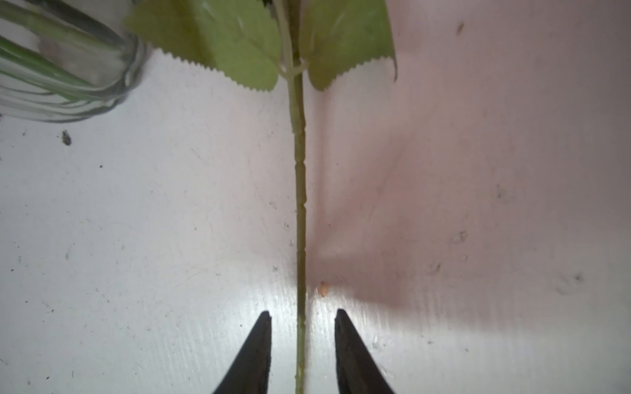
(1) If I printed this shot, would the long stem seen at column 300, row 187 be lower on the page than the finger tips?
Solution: No.
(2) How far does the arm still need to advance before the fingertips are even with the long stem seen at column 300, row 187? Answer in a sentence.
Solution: Only counting the approach direction, the long stem seen at column 300, row 187 is forward of the fingertip plane by 3.5 centimeters.
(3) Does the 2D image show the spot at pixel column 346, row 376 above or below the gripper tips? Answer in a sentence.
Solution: The spot at pixel column 346, row 376 appears below the gripper tips in the 2D image.
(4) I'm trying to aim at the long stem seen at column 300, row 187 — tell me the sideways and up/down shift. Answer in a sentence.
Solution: In the plane at right angles to the fingers, the tool must move to align with the long stem seen at column 300, row 187 by 0.3 centimeters to the left and 4.4 centimeters up.
